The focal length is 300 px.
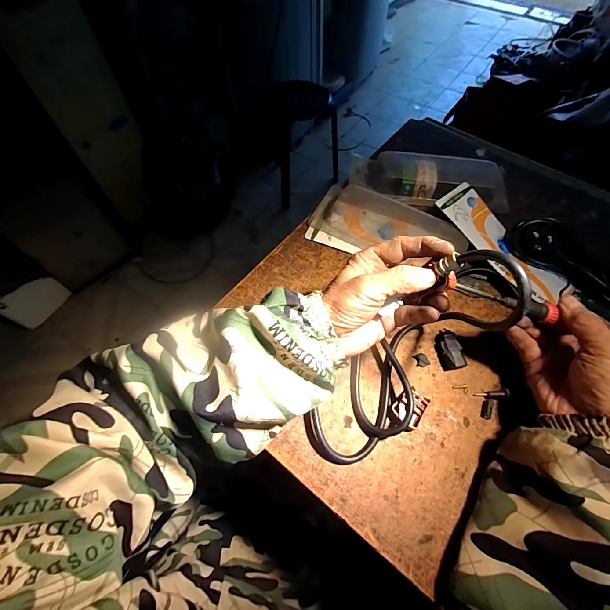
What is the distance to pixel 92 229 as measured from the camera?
1244 millimetres

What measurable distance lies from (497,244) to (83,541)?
519 mm

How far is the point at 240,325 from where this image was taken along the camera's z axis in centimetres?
26.6

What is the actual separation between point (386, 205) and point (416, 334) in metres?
0.18

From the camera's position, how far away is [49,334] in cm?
127.8

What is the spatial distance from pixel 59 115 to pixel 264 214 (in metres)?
0.82

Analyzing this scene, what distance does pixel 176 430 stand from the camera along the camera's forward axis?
27.7cm

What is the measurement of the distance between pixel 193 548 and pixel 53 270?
1.19 metres

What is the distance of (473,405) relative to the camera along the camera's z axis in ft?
1.10

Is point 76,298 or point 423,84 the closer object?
point 76,298

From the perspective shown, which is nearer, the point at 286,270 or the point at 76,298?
the point at 286,270

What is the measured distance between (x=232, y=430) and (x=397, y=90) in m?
2.55

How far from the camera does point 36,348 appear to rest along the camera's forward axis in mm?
1257

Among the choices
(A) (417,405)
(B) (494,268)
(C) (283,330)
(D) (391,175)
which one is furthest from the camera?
(D) (391,175)

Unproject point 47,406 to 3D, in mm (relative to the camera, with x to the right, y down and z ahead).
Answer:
(-208, 82, 246)

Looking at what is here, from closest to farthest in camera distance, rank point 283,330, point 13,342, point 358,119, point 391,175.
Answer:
point 283,330 < point 391,175 < point 13,342 < point 358,119

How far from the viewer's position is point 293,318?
0.853 feet

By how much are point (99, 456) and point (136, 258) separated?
1382 mm

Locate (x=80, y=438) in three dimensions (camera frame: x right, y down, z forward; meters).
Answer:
(-0.159, 0.095, 0.216)

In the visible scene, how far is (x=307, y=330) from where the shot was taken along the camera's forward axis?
26.2 cm

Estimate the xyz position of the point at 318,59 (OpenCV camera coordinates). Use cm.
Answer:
(7.7, -135.7, 168.5)

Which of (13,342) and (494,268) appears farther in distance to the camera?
(13,342)

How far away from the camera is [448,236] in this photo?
397mm
